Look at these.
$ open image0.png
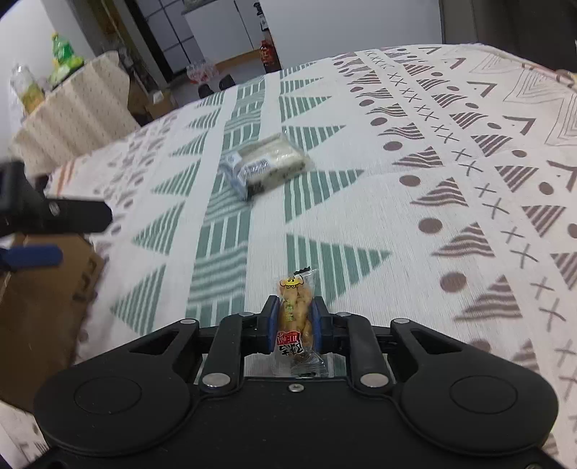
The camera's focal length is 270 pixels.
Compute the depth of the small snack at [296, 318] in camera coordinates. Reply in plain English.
The small snack at [296, 318] sits 12.5 centimeters from the camera.

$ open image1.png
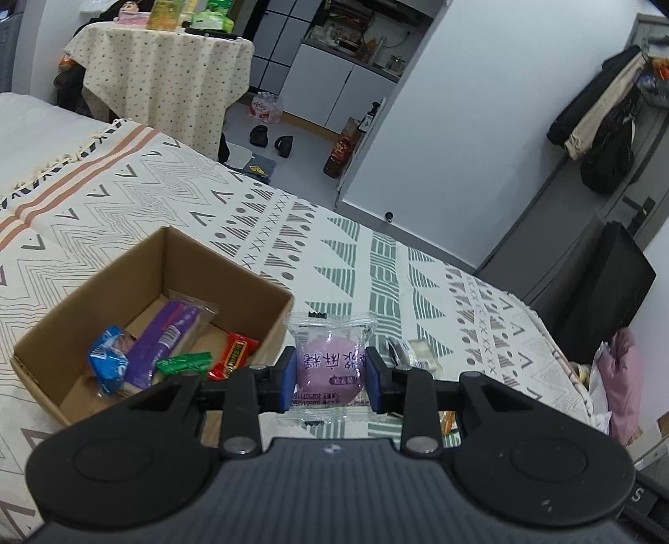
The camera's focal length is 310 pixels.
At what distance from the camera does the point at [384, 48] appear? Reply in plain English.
The point at [384, 48] has a depth from the camera of 231.2 centimeters.

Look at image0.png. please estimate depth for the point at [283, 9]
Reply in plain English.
From where the picture was taken, the point at [283, 9] is about 95.3 centimeters away.

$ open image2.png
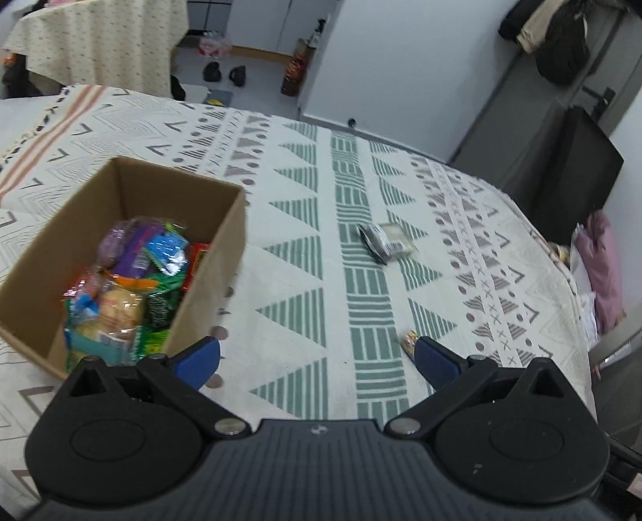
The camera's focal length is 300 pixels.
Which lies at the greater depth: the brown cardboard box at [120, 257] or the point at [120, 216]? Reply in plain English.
As for the brown cardboard box at [120, 257] and the point at [120, 216], the farther away is the point at [120, 216].

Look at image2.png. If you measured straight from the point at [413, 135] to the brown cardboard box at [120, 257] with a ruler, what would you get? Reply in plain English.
The vector from the point at [413, 135] to the brown cardboard box at [120, 257] has a length of 165.2 centimeters.

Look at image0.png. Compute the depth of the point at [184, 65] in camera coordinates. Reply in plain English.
Measured from the camera, the point at [184, 65] is 251.4 centimeters away.

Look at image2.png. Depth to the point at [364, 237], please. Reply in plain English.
From the look of it, the point at [364, 237] is 40.5 centimeters from the camera.

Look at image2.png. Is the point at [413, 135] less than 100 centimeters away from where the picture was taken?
Nope

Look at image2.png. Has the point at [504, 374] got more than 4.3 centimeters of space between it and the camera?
Yep

